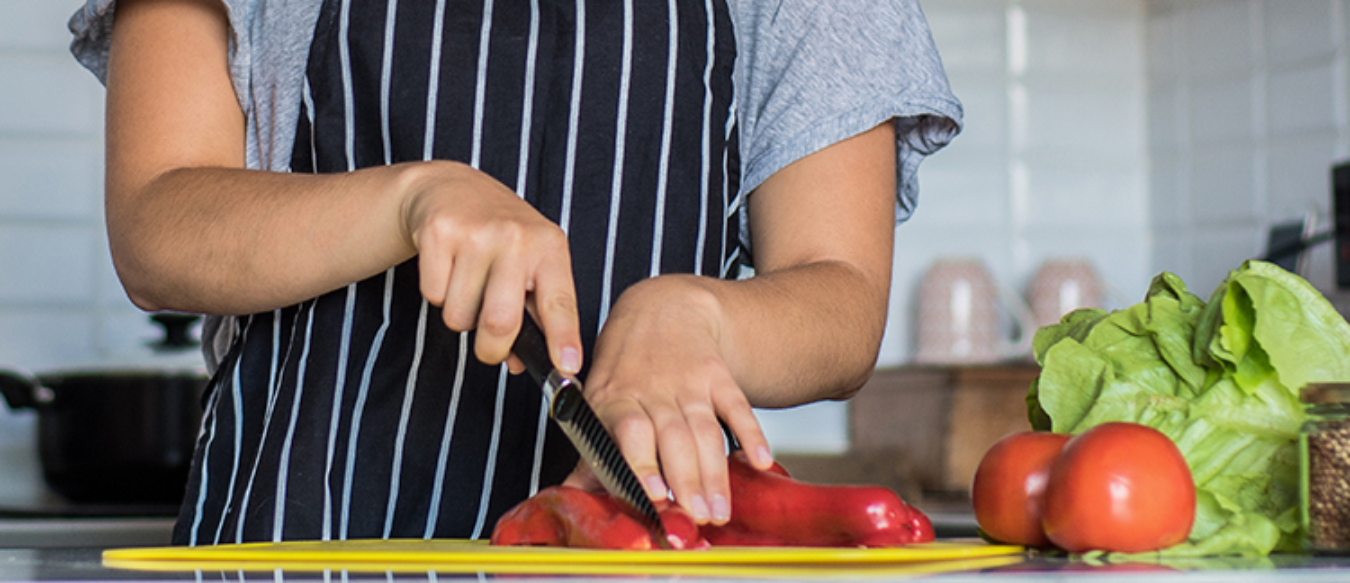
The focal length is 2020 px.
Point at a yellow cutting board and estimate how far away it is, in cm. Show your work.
Pixel: (549, 555)
Edges: (103, 555), (1017, 555)
Size in the image = 1017 − 103 = 914 px
Actual size ≈ 40.4 cm
Distance from the camera = focal length × actual size / size in the image = 2020 × 40.4 / 914 = 89.3 cm
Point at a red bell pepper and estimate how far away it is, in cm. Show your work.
Pixel: (747, 524)
Edges: (499, 520), (927, 517)
Size in the image = √((927 − 499)² + (520 − 517)²) = 428 px
Actual size ≈ 20.4 cm
Distance from the camera = focal length × actual size / size in the image = 2020 × 20.4 / 428 = 96.3 cm
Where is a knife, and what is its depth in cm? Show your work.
Pixel: (585, 427)
Edges: (521, 322), (666, 547)
Size in the image = √((666 − 521)² + (547 − 322)²) = 268 px
Actual size ≈ 12.8 cm
Distance from the camera = focal length × actual size / size in the image = 2020 × 12.8 / 268 = 96.5 cm
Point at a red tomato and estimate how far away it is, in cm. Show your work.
Pixel: (1118, 492)
Edges: (1046, 501), (1194, 483)
Size in the image = √((1194 − 1046)² + (501 − 483)²) = 149 px
Actual size ≈ 7.0 cm
Distance from the camera = focal length × actual size / size in the image = 2020 × 7.0 / 149 = 94.9 cm
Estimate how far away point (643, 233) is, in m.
1.248
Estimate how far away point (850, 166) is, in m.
1.248
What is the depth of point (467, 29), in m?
1.252
